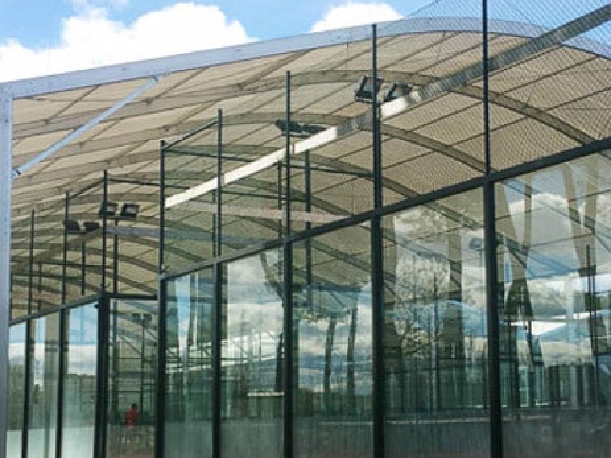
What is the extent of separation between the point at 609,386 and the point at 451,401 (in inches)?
94.5

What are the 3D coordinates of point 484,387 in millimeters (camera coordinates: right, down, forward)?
(1891, 1669, 12028)

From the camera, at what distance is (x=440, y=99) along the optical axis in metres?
13.7

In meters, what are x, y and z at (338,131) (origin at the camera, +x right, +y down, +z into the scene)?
(0.45, -1.34, 15.64)

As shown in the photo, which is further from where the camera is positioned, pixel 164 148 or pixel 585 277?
pixel 164 148

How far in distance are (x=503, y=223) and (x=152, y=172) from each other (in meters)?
14.1

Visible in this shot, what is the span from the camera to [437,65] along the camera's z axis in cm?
1415

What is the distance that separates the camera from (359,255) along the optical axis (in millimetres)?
14509

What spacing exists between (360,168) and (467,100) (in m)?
2.04

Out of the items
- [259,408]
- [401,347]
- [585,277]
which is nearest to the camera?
[585,277]

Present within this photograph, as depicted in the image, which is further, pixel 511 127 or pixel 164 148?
pixel 164 148

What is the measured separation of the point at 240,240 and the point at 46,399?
8.70m

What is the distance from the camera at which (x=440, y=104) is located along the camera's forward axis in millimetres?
13630

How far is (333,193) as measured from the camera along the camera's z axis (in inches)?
604

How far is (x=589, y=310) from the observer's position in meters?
10.8

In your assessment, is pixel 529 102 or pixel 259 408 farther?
pixel 259 408

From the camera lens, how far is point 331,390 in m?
14.8

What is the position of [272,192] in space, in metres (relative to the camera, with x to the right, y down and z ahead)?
(-0.49, -0.54, 16.76)

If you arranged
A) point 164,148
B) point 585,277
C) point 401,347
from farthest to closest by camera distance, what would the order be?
1. point 164,148
2. point 401,347
3. point 585,277

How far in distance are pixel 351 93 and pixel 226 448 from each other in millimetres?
5619

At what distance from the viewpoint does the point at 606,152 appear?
10724mm

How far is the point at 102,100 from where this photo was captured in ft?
61.6

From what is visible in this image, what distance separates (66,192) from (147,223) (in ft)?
8.39
